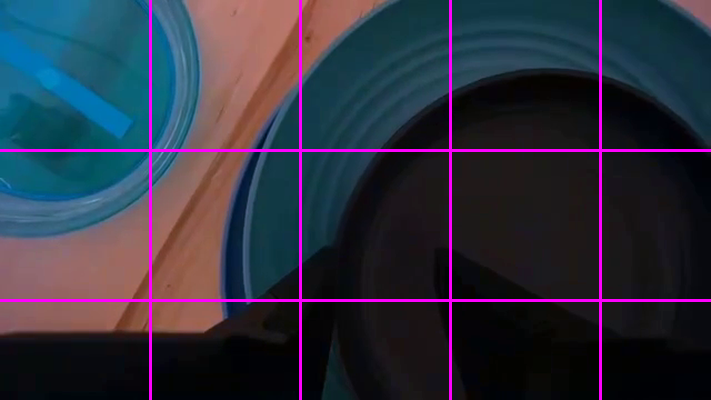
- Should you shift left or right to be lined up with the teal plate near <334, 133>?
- left
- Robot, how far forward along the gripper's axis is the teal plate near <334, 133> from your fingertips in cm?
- roughly 7 cm
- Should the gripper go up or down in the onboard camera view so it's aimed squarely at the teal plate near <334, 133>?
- up
